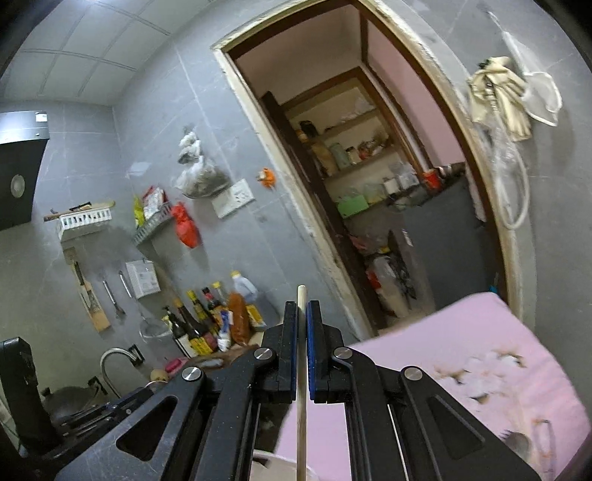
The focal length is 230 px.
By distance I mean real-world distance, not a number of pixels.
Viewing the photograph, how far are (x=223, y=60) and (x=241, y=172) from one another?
55.8 cm

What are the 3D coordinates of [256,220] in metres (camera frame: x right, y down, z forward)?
(-0.144, -0.074, 0.838)

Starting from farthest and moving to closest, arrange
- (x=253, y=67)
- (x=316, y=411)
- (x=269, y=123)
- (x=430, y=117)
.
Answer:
(x=253, y=67), (x=430, y=117), (x=269, y=123), (x=316, y=411)

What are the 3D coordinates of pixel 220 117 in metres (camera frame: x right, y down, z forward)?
(-0.300, -0.491, 0.791)

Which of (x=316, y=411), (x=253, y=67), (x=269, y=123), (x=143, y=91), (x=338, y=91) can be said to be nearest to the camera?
(x=316, y=411)

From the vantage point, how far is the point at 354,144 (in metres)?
1.929

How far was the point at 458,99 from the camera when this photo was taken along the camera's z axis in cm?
55.8

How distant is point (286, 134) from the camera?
1530 mm

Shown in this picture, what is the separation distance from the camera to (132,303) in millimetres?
770

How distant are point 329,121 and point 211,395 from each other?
7.300 feet

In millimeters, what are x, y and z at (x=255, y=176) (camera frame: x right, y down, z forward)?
(-146, -232, 806)

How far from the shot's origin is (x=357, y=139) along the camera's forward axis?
1.916m

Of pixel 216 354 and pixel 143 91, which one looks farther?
pixel 143 91

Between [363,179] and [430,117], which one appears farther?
[363,179]

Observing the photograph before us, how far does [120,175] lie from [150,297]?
2.188 ft

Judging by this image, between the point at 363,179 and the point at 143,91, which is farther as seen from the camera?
the point at 363,179

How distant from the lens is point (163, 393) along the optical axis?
53mm

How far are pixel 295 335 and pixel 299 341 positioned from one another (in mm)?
14

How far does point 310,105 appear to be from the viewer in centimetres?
192.0

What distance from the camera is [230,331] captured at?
0.802 metres

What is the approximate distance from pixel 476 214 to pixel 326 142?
4.766 feet

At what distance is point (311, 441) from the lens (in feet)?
0.887

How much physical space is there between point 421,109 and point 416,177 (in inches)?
25.10
